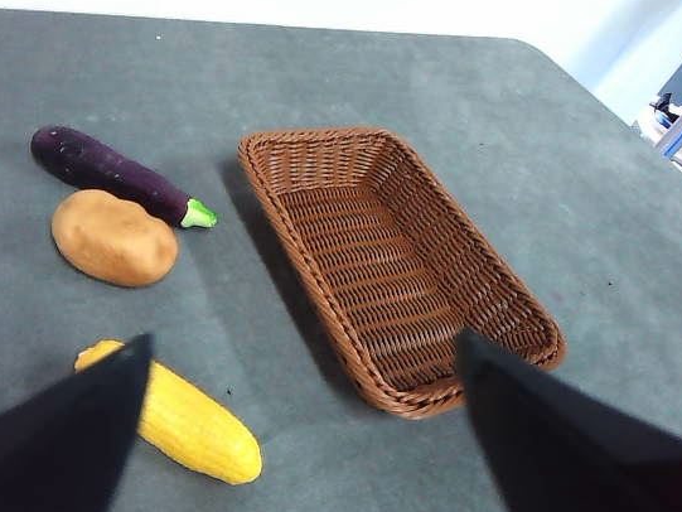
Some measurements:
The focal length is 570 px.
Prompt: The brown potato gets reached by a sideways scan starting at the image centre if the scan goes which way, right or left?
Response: left

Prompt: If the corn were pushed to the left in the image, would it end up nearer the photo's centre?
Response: no

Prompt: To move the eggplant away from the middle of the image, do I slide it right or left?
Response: left

